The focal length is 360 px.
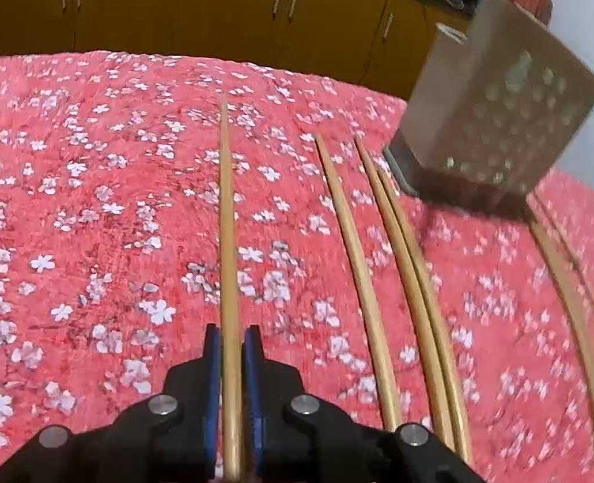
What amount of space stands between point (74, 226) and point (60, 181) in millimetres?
36

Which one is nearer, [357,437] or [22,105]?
[357,437]

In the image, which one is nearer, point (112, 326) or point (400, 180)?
point (112, 326)

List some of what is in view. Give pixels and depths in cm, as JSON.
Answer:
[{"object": "utensil holder", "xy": [498, 117], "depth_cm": 18.6}]

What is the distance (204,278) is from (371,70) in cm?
142.7

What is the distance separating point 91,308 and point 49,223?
0.053 metres

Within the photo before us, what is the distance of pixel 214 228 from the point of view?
0.531 feet

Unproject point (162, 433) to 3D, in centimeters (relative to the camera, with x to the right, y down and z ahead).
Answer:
(-2.8, 4.2, 6.5)

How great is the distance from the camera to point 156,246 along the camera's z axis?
146mm

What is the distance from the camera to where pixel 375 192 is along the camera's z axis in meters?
0.217

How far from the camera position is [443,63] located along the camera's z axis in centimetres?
18.4

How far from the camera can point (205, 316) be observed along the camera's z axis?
132 mm

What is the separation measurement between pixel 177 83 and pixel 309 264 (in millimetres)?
185

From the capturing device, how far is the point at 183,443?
64 millimetres

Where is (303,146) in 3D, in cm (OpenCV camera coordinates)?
(0.6, -6.3, 23.1)

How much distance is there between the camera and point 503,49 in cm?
14.8

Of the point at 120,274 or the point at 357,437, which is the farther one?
the point at 120,274

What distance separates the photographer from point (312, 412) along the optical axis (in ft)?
0.249
